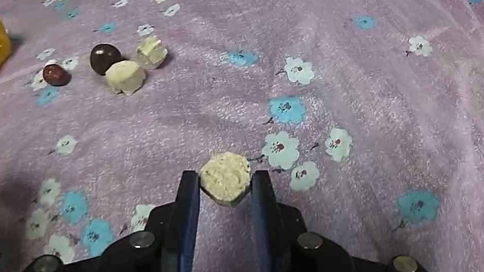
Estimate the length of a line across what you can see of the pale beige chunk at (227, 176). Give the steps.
Actual span ~ 2.0 cm
Edge pixels: (209, 197), (245, 157)
Span in pixels = sqrt((245 - 209)**2 + (197 - 157)**2) = 54 px
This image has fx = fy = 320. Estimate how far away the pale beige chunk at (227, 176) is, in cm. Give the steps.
Distance from the camera = focal length * actual span / span in pixels = 320 * 2.0 / 54 = 11.9 cm
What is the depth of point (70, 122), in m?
0.210
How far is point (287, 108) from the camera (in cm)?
19.5
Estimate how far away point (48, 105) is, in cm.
22.8
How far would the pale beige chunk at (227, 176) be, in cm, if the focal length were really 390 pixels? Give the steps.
Distance from the camera = focal length * actual span / span in pixels = 390 * 2.0 / 54 = 14.4 cm
